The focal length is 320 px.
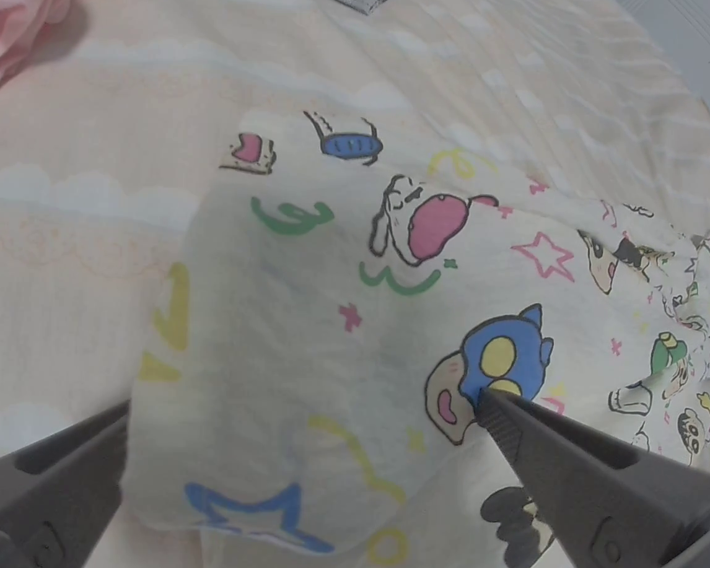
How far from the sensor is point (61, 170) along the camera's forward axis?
3.20 inches

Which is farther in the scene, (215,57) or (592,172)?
(592,172)

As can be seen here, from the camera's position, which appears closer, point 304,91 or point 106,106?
point 106,106

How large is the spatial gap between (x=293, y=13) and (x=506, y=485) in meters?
0.246

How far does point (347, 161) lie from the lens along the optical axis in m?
0.095

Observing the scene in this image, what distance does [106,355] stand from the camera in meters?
0.077

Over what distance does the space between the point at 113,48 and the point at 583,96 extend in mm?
437

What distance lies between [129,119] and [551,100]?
31.1 centimetres

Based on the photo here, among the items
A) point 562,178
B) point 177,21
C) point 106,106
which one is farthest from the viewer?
point 562,178

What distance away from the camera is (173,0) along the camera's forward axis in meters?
0.115

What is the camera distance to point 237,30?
0.410 ft

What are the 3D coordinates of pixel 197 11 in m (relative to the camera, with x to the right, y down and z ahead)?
(-0.082, -0.142, 0.119)

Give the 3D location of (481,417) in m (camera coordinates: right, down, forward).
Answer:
(0.040, 0.042, 0.096)

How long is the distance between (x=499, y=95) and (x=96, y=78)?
242 millimetres

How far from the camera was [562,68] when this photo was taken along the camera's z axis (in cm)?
29.2

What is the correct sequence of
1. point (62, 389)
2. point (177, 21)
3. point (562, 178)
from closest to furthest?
point (62, 389), point (177, 21), point (562, 178)

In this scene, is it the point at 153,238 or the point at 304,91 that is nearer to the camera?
the point at 153,238

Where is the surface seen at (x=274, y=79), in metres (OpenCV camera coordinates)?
(-0.036, -0.092, 0.124)

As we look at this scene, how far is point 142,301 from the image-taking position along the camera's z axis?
3.34 inches

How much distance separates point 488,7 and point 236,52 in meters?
0.305

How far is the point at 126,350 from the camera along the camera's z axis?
3.14 inches

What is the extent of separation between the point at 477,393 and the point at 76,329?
0.123 meters

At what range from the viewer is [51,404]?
0.219 ft
